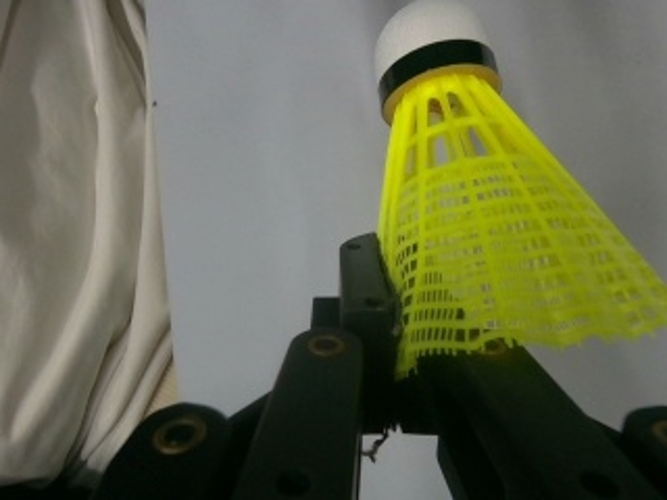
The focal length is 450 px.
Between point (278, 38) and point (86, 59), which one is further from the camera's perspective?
point (86, 59)

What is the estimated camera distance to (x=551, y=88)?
17.2 centimetres

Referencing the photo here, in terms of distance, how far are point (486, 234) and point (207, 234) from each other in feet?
0.485

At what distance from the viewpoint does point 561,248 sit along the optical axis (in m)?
0.068

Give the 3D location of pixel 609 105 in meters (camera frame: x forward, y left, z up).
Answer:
(0.168, -0.103, 0.054)

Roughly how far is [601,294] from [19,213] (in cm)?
23.8

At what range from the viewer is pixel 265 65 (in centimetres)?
19.6

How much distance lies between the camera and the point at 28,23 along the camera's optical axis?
0.769 ft

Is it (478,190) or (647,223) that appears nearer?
(478,190)

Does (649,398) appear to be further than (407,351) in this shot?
Yes

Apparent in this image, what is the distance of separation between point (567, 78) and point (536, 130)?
2.3cm

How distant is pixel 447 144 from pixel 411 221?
14 millimetres

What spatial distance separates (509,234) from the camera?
2.76 inches

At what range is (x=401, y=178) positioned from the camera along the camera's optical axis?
0.081 meters

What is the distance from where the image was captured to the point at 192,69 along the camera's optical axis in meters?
0.203

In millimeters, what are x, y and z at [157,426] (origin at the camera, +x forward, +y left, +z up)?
(58, 23, -23)

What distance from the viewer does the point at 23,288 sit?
0.211 metres
